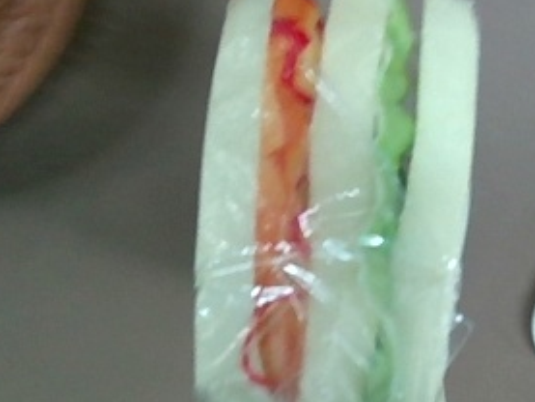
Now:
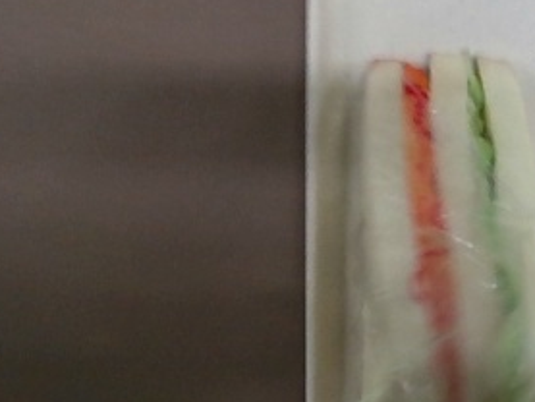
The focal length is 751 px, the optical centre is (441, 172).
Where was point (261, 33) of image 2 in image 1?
out of view
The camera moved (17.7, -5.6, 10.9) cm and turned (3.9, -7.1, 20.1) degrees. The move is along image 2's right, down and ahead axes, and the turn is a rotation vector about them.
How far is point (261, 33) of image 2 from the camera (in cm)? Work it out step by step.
Match in image 1: out of view, so can't triangulate
Estimated depth ≈ 25.0 cm
